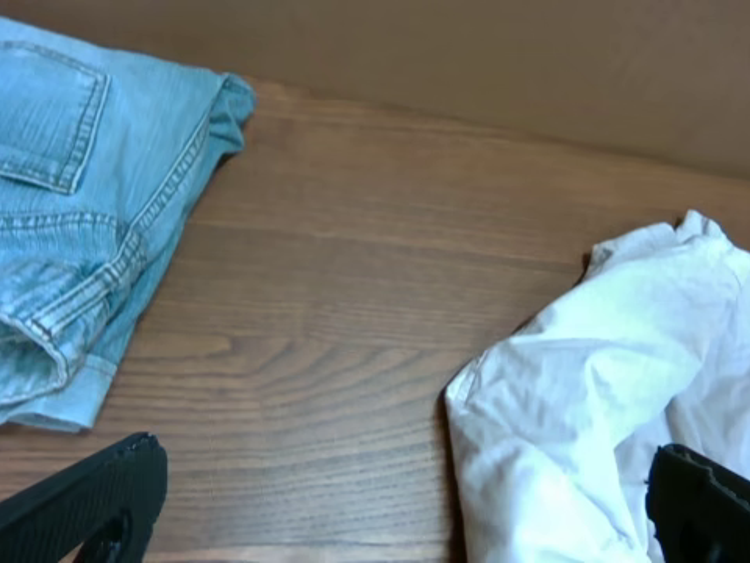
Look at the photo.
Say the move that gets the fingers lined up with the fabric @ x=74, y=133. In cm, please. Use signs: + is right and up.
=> [-21.0, 1.8]
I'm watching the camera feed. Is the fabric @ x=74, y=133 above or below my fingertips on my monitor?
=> above
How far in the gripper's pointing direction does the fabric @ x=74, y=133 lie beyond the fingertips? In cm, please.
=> 25.1
